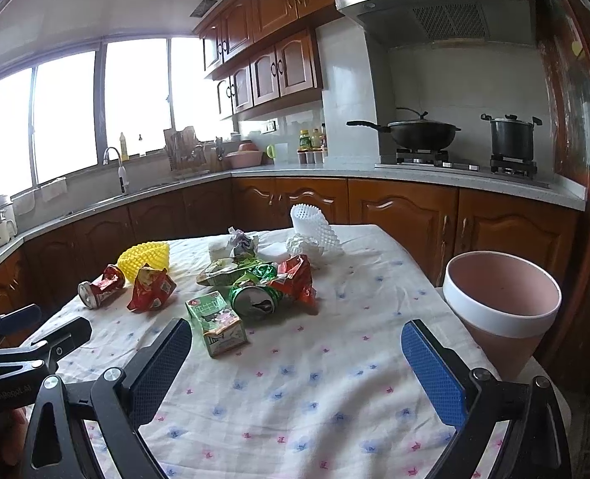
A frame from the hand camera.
What's the distance from my viewpoint to pixel (364, 209)?
(A) 3.3 ft (B) 5.5 ft
(A) 3.3 ft

Let me know the depth of pixel (225, 109).
(A) 1.5 ft (B) 13.2 ft (C) 3.1 ft (D) 6.4 ft
(D) 6.4 ft

Camera distance of pixel (317, 141)?
(A) 3.4 ft (B) 5.5 ft
(B) 5.5 ft

Report the point-to-point distance between pixel (225, 109) and pixel (257, 253).
(A) 48.9 ft (B) 6.4 ft (C) 12.6 ft (D) 24.9 ft
(B) 6.4 ft

How far does the camera sit from pixel (420, 104)?
(A) 3.7 ft (B) 7.0 ft
(A) 3.7 ft

